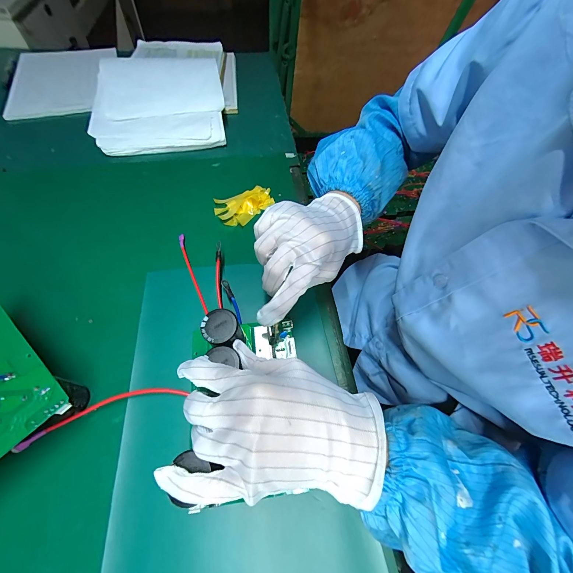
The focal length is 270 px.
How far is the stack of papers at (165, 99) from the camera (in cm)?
49.5
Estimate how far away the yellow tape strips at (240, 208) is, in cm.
42.3
